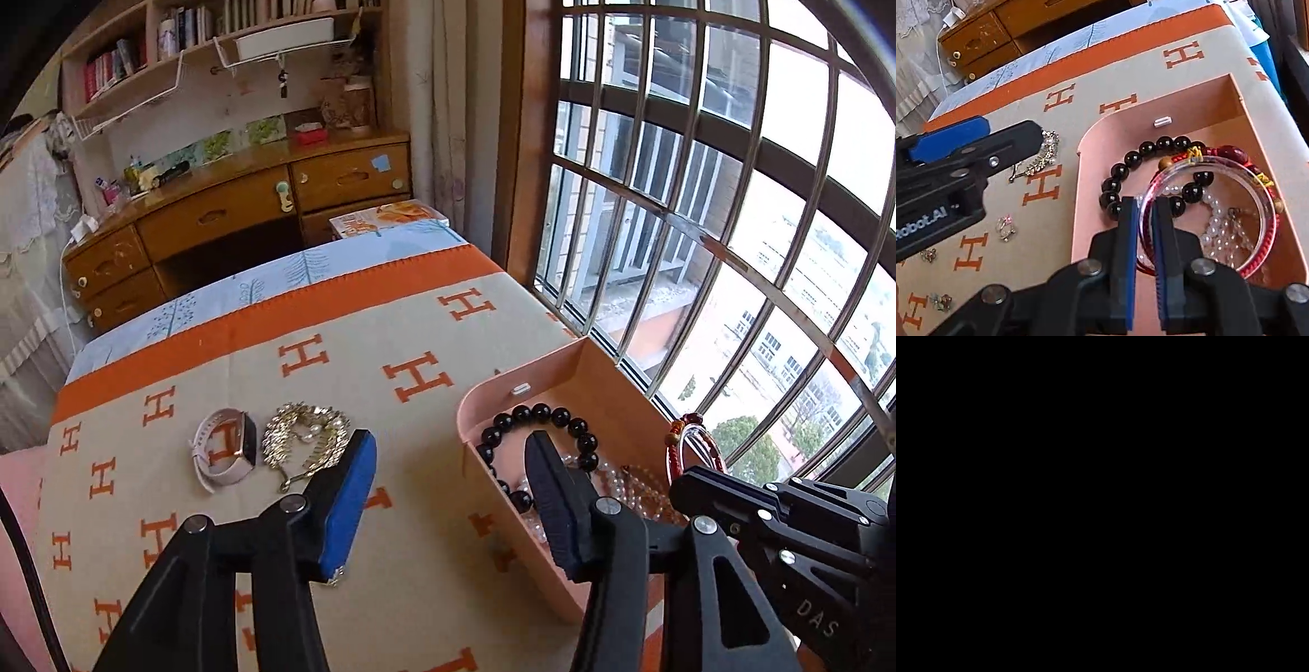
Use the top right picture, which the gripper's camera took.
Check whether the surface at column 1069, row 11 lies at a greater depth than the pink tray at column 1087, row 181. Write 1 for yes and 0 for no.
1
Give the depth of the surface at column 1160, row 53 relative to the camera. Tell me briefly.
The distance between the lens and the surface at column 1160, row 53 is 0.370 meters.
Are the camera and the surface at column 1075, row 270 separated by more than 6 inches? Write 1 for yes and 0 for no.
0
